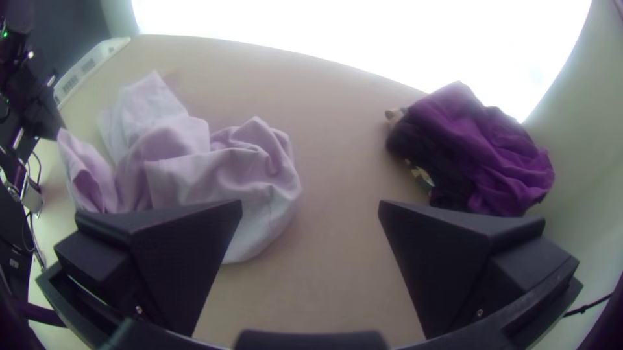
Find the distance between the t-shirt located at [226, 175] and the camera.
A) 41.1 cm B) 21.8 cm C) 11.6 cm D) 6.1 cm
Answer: B
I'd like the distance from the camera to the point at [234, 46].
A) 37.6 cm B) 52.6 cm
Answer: B
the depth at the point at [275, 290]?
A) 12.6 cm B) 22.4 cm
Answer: B
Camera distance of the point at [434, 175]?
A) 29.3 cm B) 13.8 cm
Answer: A
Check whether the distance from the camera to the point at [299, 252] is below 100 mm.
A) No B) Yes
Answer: A
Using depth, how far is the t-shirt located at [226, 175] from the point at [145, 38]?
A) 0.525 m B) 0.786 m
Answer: B
